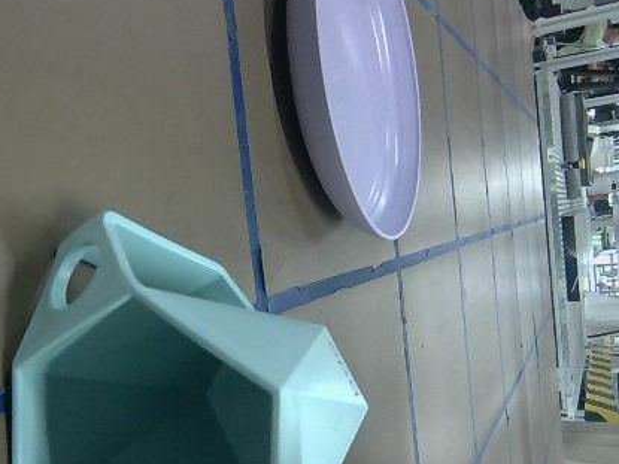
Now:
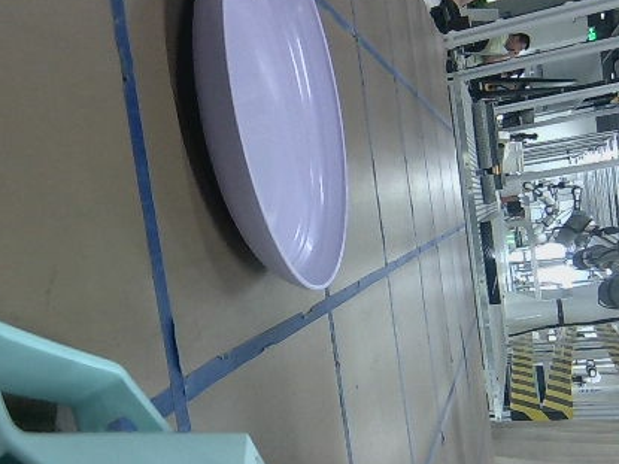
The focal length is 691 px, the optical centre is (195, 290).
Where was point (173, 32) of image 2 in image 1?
[270, 1]
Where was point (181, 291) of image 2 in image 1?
[268, 224]
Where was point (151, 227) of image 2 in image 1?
[246, 166]
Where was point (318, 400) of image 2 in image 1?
[384, 348]
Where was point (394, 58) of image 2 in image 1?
[476, 42]
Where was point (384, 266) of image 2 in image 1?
[455, 240]
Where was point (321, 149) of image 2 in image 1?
[398, 118]
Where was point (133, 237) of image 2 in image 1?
[231, 172]
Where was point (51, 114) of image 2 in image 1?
[173, 61]
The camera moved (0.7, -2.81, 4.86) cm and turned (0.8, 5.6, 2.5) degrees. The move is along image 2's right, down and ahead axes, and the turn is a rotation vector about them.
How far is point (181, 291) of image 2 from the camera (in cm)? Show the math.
Same point in image 1: (268, 224)
Lens distortion: small
With the camera's turn undone = (268, 224) rotated by (-0.8, -5.6, -2.5) degrees = (197, 232)
Shift in y = 232 - 291 = -59 px
Pixels from centre = 232 - 290 = -58 px
Depth = (focal length * move down - pixels from centre * move ahead) / shift = (691 * (-2.81) - (-58) * 4.86) / (-59) = (-1941.71 - (-281.88)) / (-59) = -1659.83 / (-59) = 28.1 cm
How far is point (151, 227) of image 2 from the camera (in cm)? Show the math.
Same point in image 1: (246, 166)
Lens distortion: small
With the camera's turn undone = (246, 166) rotated by (-0.8, -5.6, -2.5) degrees = (173, 176)
Shift in y = 176 - 227 = -51 px
Pixels from centre = 176 - 290 = -114 px
Depth = (focal length * move down - pixels from centre * move ahead) / shift = (691 * (-2.81) - (-114) * 4.86) / (-51) = (-1941.71 - (-554.04)) / (-51) = -1387.67 / (-51) = 27.2 cm
